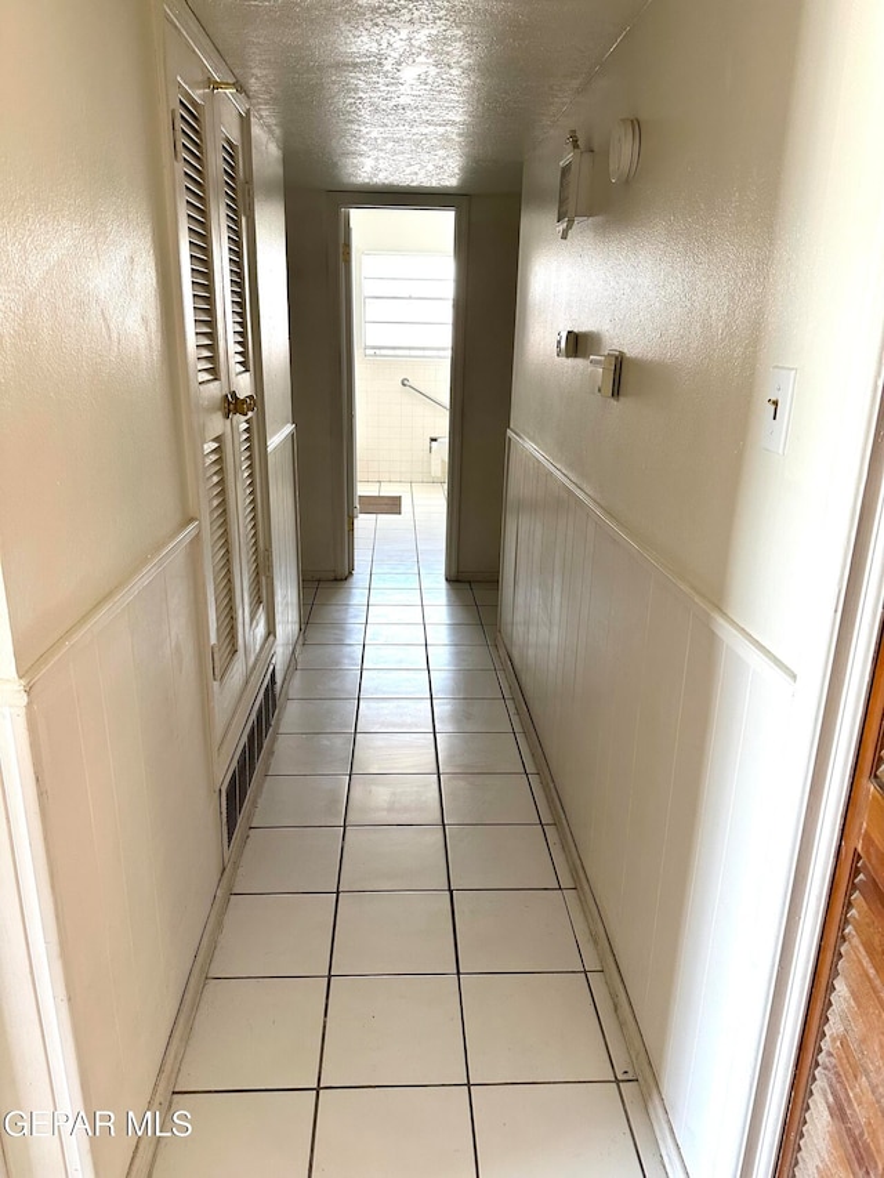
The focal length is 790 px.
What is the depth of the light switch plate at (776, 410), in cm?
103.8
